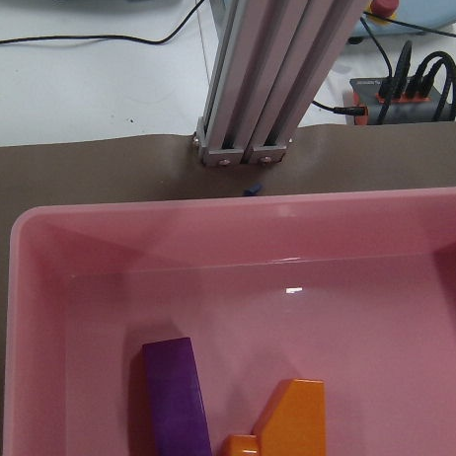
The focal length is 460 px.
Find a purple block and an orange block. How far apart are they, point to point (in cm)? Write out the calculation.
Purple block: at (181, 431), depth ≈ 25.6 cm
Orange block: at (290, 425), depth ≈ 26.6 cm
Gap across the image ≈ 6.3 cm
Depth gap = 26.6 - 25.6 = 1.0 cm
Total distance = √(gap across the image² + depth gap²) = √(6.3² + 1.0²) = 6.4 cm
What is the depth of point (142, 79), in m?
0.511
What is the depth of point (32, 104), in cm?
48.8
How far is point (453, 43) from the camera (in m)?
0.572
